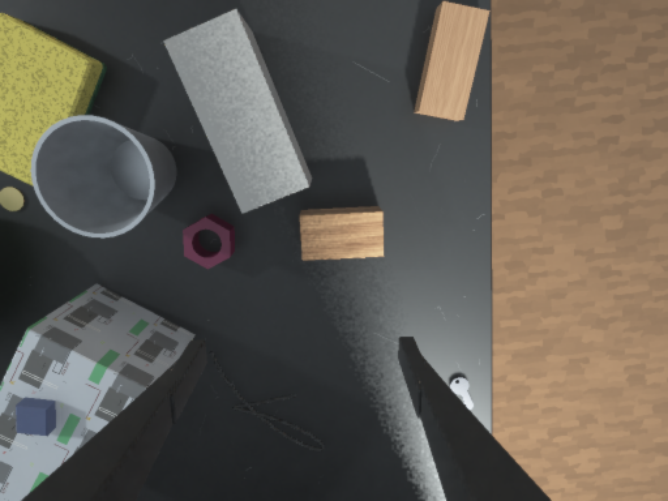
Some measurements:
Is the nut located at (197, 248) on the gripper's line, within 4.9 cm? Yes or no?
No.

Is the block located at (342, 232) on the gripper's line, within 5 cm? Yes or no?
Yes.

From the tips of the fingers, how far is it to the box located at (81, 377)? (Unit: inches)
~8.8 in.

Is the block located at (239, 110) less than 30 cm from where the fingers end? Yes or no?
Yes.

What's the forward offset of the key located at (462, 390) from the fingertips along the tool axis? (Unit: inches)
~8.7 in.

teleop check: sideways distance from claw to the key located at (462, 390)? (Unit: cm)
Right 14.0 cm.

